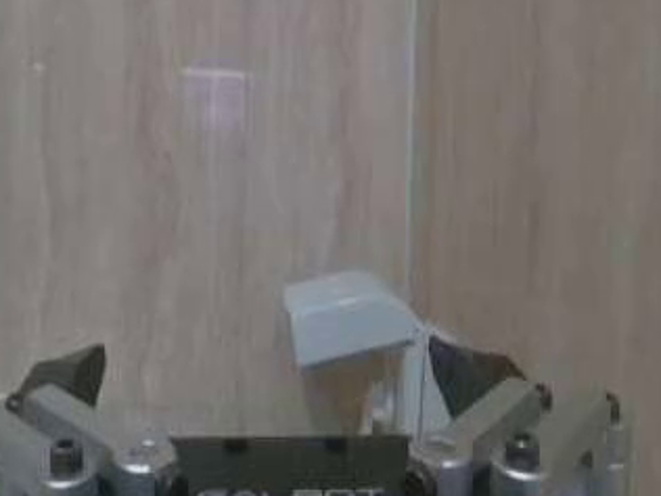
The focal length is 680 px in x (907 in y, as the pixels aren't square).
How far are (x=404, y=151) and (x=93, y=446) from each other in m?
0.602

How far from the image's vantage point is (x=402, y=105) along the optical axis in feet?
2.318

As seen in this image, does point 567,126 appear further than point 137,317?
No

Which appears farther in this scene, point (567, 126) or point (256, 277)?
point (256, 277)

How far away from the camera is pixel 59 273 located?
0.653 meters

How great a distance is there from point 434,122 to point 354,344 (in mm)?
195

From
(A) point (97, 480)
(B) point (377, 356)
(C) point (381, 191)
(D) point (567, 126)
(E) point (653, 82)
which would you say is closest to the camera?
(A) point (97, 480)

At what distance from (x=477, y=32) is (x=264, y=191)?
0.791 ft

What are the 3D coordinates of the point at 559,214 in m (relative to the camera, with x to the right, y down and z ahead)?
(0.143, -0.018, 0.447)

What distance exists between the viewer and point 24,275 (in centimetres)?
64.6

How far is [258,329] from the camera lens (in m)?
0.686

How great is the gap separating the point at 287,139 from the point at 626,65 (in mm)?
370

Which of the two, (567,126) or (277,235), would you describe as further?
(277,235)

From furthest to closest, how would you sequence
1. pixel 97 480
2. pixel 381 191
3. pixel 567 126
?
pixel 381 191 → pixel 567 126 → pixel 97 480

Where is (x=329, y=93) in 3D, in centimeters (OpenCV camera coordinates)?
(-0.3, -12.2, 69.4)

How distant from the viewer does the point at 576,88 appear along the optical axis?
428mm

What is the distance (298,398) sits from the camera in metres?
0.698

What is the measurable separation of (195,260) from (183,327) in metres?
0.052

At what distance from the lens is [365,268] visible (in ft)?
2.304

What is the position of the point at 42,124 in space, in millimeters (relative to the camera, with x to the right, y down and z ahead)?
(-293, -94, 647)

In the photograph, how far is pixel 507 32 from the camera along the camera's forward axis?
520 millimetres

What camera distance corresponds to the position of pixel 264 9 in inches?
26.85

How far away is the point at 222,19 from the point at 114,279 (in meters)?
0.228
